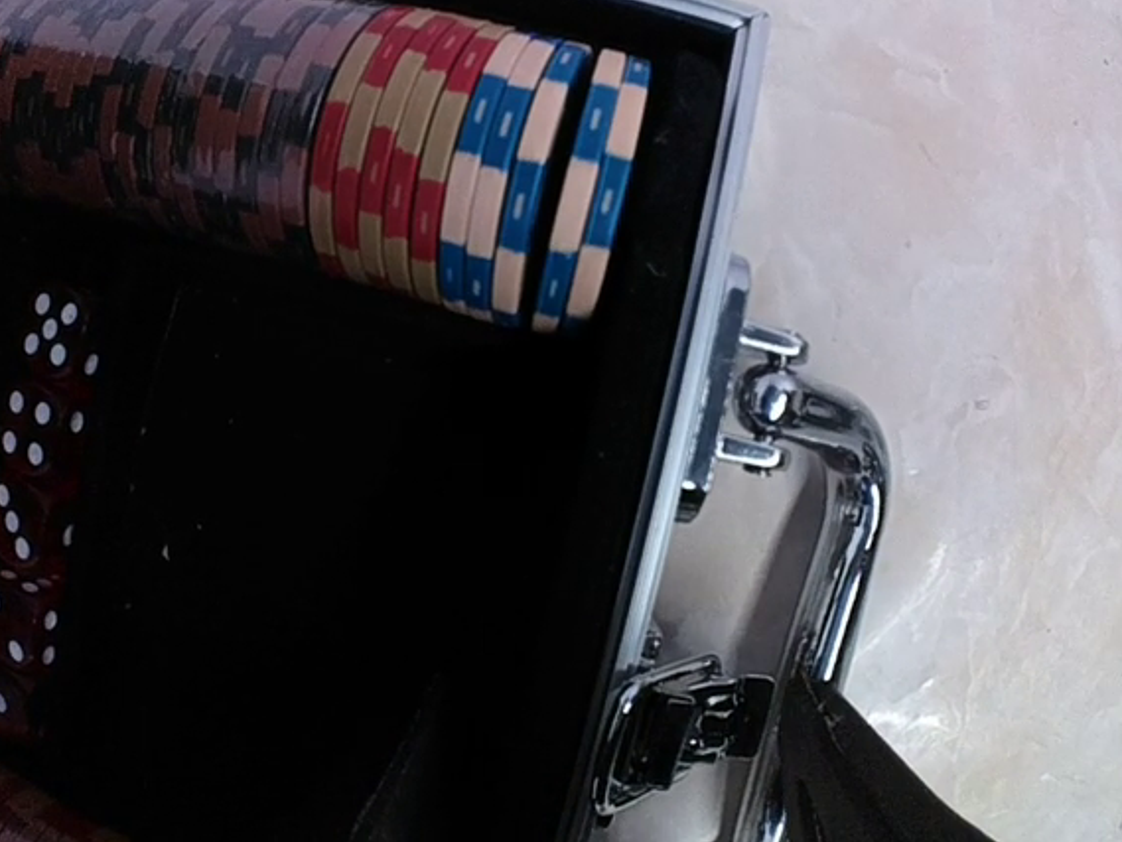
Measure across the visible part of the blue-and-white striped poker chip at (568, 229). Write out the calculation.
Real size ≈ 3.5 cm
Edge pixels: (544, 329), (613, 50)
Size in pixels = sqrt((613 - 544)^2 + (329 - 50)^2) = 287 px
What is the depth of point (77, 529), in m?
0.091
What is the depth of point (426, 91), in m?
0.072
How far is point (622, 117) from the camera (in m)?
0.075
